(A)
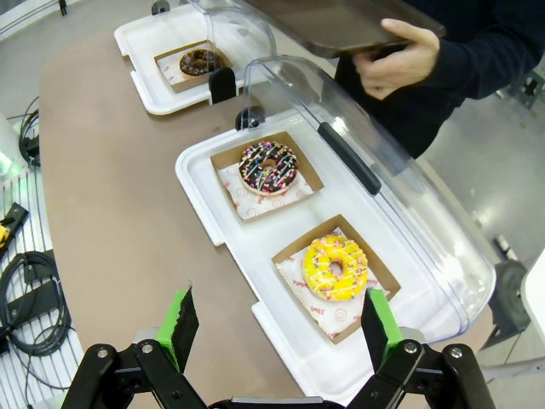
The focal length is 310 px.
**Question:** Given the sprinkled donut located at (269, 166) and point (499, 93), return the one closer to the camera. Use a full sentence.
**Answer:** In the depth comparison of the sprinkled donut located at (269, 166) and point (499, 93), the closer one is the sprinkled donut located at (269, 166).

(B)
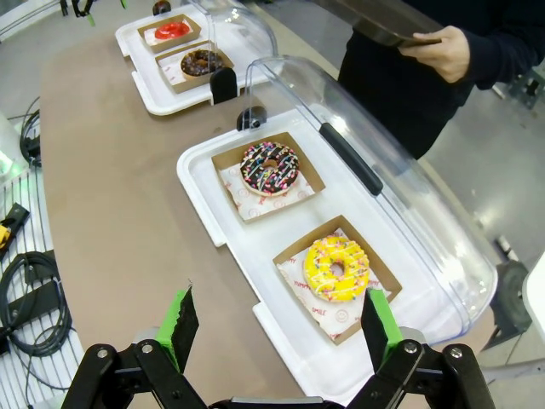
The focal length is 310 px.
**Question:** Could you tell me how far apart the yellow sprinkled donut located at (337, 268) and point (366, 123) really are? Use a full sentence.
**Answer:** A string stretched from the yellow sprinkled donut located at (337, 268) to point (366, 123) would measure 19.9 centimetres.

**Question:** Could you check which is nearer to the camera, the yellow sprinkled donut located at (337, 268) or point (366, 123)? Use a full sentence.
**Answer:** Out of the yellow sprinkled donut located at (337, 268) and point (366, 123), closest to the camera is point (366, 123).

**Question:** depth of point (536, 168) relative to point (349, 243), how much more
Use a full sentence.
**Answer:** The depth gap between point (349, 243) and the farther point (536, 168) is 144.9 centimetres.

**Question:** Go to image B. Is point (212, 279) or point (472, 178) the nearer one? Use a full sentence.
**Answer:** Comparing point (212, 279) and point (472, 178), the smaller distance from the camera belongs to point (212, 279).

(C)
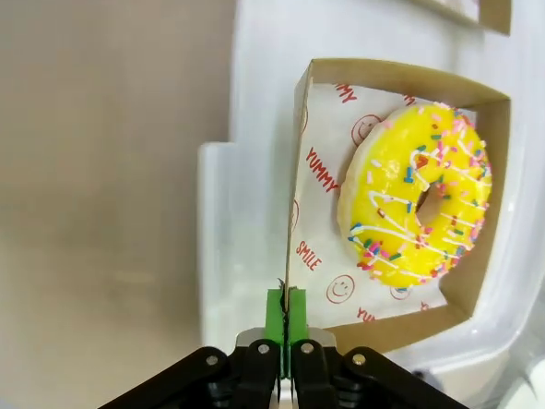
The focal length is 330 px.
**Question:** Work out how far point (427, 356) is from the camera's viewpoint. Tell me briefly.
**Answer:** The image puts point (427, 356) at a depth of 24.5 centimetres.

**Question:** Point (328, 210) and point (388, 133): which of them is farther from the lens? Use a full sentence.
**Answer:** Of point (328, 210) and point (388, 133), the camera is farther from point (328, 210).

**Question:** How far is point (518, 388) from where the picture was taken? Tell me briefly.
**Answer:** The depth at point (518, 388) is 34.5 centimetres.

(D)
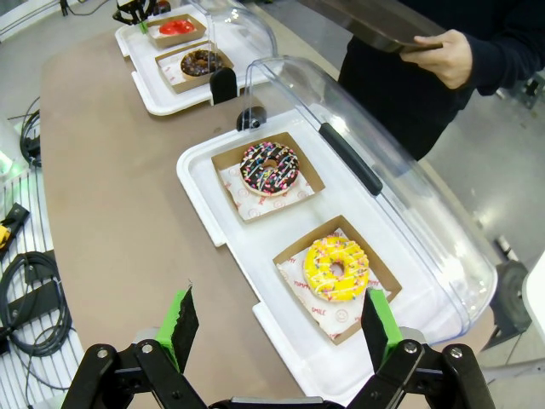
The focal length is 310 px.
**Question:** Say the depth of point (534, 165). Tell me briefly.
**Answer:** The depth of point (534, 165) is 189.7 centimetres.

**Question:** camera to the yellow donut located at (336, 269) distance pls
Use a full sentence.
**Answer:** The yellow donut located at (336, 269) lies at roughly 42.0 centimetres from the camera.

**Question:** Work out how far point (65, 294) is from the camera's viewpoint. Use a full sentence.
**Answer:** Relative to the camera, point (65, 294) sits at a depth of 39.2 centimetres.

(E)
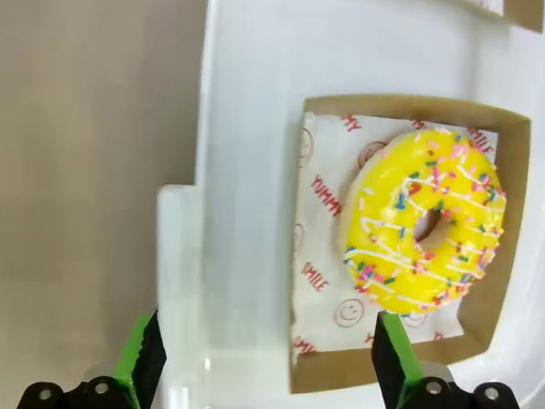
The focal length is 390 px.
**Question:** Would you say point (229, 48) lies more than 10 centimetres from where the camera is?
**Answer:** Yep.

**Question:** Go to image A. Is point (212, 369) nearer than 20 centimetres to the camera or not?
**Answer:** Nope.

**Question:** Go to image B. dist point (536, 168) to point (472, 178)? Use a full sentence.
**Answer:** The actual distance between point (536, 168) and point (472, 178) is close to 87.3 centimetres.

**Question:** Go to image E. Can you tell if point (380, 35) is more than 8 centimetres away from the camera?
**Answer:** Yep.

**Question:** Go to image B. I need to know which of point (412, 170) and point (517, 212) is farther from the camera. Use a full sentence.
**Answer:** Given point (412, 170) and point (517, 212), the farther one from the lens is point (517, 212).

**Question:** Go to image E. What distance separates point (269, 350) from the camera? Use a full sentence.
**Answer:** The estimated depth of point (269, 350) from the camera is 20.7 centimetres.

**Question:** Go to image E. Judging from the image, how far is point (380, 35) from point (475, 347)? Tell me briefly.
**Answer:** Between point (380, 35) and point (475, 347), the distance is 18.9 centimetres.

